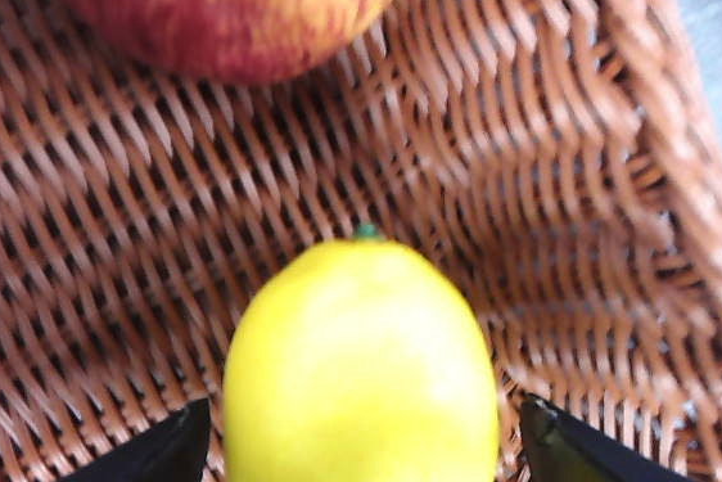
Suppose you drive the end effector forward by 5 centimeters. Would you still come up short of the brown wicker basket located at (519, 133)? No
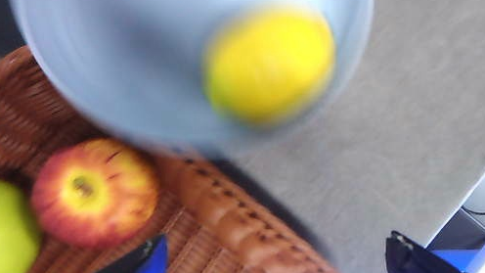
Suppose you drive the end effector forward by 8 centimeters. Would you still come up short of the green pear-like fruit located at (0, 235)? Yes
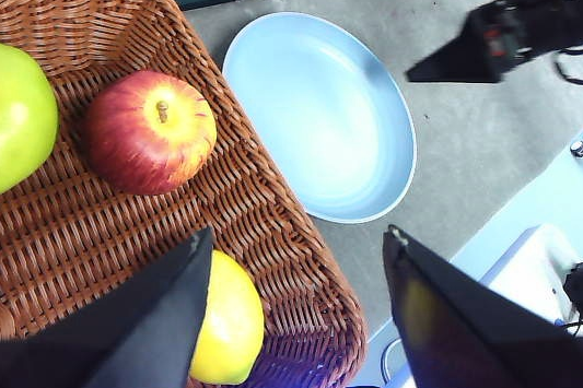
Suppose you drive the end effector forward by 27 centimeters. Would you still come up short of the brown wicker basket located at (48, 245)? No
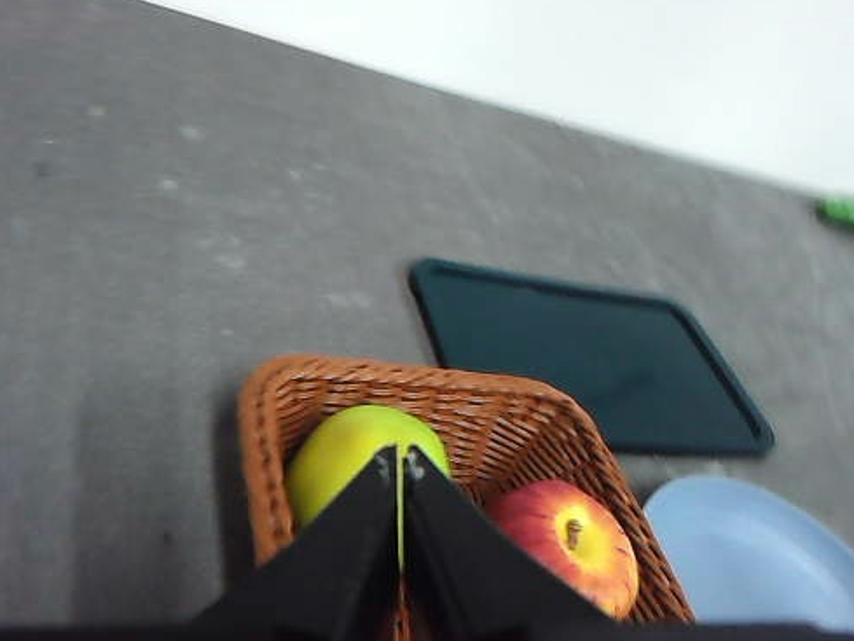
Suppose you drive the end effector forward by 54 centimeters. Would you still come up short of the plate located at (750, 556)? No
